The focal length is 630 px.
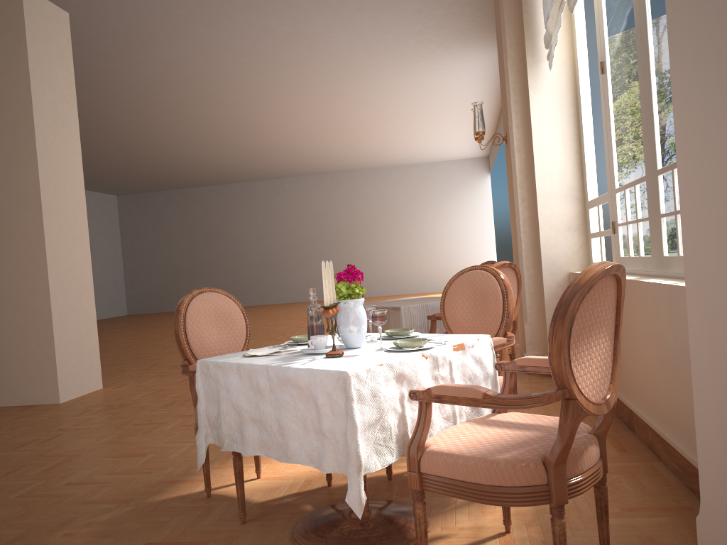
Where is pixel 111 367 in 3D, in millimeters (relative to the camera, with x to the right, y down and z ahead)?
(-3068, 1059, 7652)

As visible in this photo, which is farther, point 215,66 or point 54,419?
point 215,66

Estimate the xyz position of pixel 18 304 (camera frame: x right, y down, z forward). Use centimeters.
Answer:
(-300, 21, 548)

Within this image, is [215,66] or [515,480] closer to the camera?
[515,480]

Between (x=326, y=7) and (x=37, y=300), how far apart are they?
4.51m

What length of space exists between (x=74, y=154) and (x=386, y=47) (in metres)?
4.66

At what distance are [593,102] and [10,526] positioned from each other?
4.11 m

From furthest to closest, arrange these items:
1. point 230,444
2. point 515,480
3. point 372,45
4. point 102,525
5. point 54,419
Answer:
point 372,45, point 54,419, point 102,525, point 230,444, point 515,480

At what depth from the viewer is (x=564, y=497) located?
5.38ft

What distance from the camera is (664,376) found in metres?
2.66

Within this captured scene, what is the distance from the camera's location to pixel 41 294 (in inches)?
214

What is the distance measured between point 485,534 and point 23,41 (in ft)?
17.9

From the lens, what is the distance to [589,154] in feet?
14.8

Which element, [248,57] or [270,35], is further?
[248,57]

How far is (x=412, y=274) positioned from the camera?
19.6 meters

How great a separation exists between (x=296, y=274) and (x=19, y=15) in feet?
49.0

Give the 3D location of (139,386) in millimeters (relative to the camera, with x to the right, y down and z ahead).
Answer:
(-2145, 1018, 6029)

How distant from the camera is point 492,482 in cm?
167

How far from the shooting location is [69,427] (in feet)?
14.7

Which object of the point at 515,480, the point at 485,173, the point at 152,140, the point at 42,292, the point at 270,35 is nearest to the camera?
the point at 515,480

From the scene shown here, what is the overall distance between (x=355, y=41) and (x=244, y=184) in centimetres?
1243

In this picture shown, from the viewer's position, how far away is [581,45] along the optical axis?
452 cm

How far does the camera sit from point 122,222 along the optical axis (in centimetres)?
2102
